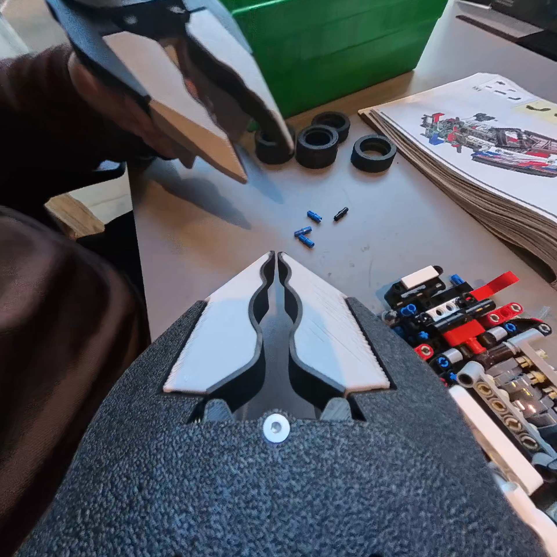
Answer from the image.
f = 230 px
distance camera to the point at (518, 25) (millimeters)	378
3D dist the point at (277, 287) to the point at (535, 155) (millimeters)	262
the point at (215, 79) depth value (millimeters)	158
